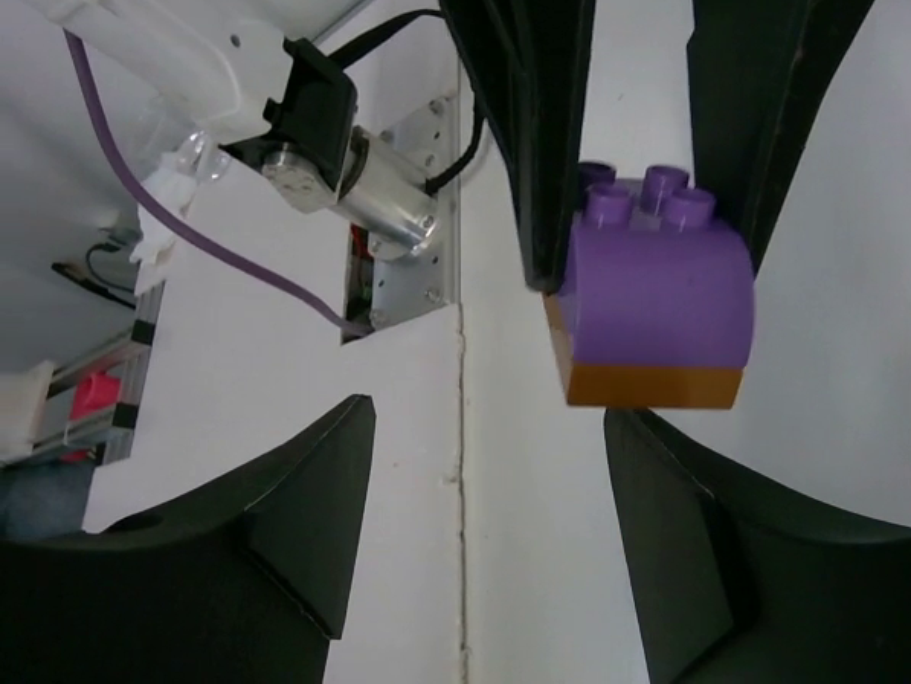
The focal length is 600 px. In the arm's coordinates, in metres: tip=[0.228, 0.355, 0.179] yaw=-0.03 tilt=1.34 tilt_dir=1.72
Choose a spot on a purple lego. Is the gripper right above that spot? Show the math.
Purple lego: at (659, 293)
Where the gripper would land: (728, 498)
Offset right in the image ≈ 0.056 m (measured in the arm's xy plane; from this camera angle, the point appears left of the landing spot)
Offset up in the image ≈ 0.006 m
Image right, in the arm's axes = (cos(yaw), sin(yaw)) = (cos(-0.03), sin(-0.03)) = (1.000, -0.030)
Image up, in the arm's axes = (-sin(yaw), cos(yaw)) = (0.030, 1.000)
Move = offset right * image right + offset up * image up = 0.056 * (1.000, -0.030) + 0.006 * (0.030, 1.000) = (0.056, 0.004) m
Target = tip + move = (0.228, 0.355) + (0.056, 0.004) = (0.284, 0.359) m
Distance to move = sqrt(0.056^2 + 0.004^2) = 0.056 m
Lined up (within 0.02 m)? 0.056 >= 0.02, so no
